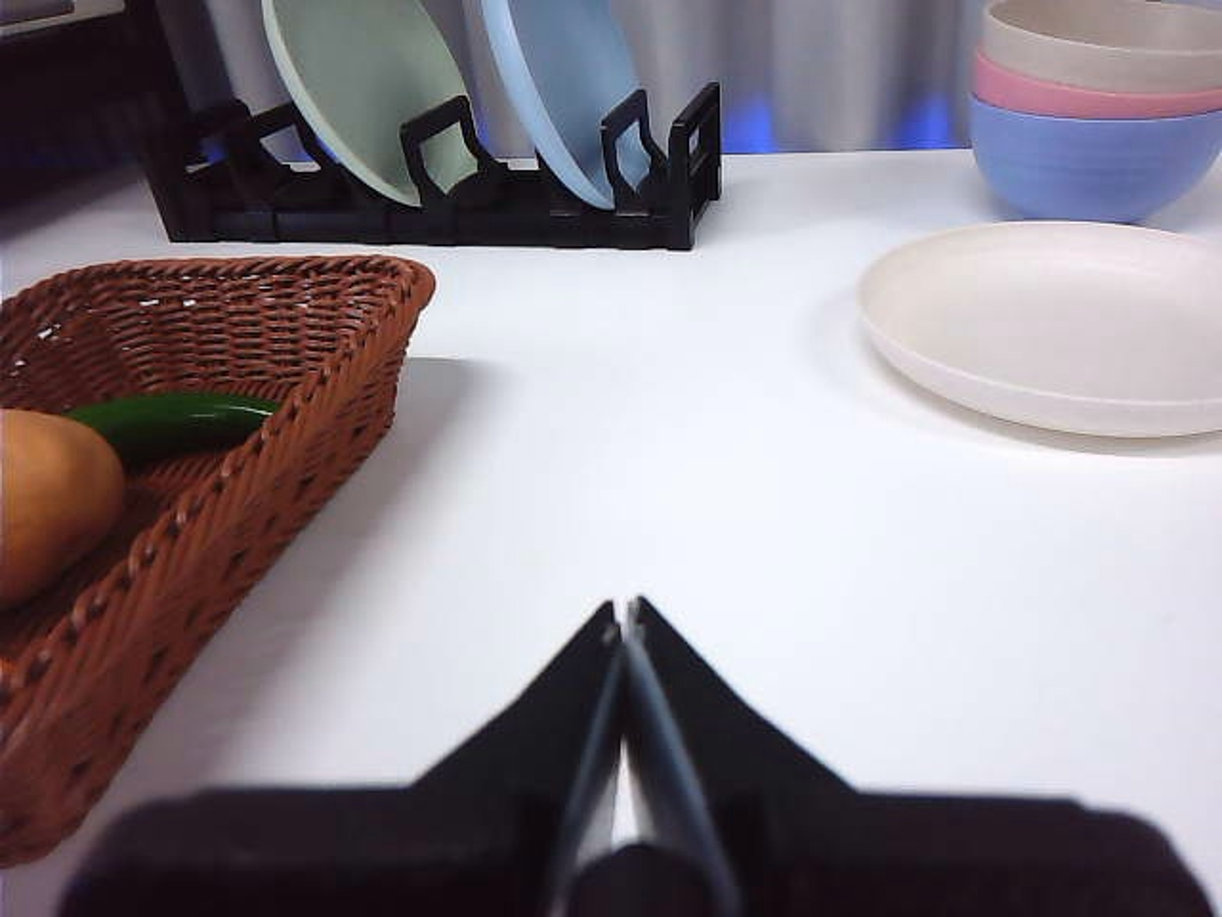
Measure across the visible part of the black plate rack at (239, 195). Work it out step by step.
Real size ≈ 9.1 cm
Opposite edges: (431, 110), (436, 243)
Size in pixels = √((436 - 431)² + (243 - 110)²) = 133 px
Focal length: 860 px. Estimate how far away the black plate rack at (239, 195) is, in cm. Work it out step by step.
Distance from the camera = focal length · real size / size in pixels = 860 · 9.1 / 133 = 58.8 cm
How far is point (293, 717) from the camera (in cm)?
25.4
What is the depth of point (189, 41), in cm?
77.2
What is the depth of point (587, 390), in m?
0.41
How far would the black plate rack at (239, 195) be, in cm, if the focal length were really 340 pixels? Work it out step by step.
Distance from the camera = focal length · real size / size in pixels = 340 · 9.1 / 133 = 23.3 cm
